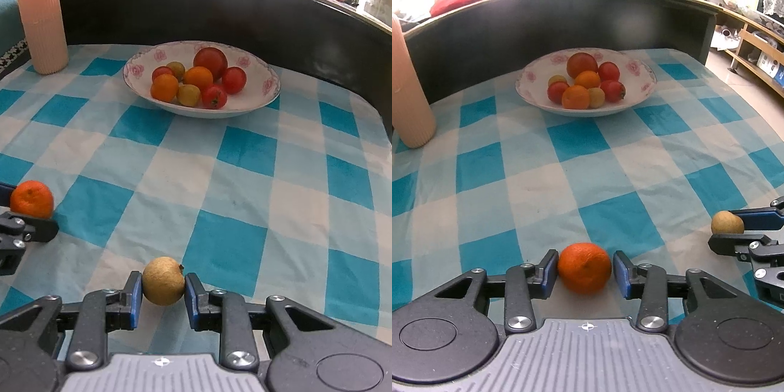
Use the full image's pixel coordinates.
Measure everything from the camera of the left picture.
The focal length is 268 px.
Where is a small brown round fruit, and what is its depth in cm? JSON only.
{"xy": [164, 280], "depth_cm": 13.1}
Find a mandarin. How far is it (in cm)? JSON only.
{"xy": [31, 198], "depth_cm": 17.8}
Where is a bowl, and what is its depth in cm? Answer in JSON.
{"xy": [271, 86], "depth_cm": 26.2}
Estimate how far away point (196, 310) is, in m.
0.10
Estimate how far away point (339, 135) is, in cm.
25.5
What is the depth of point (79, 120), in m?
0.27
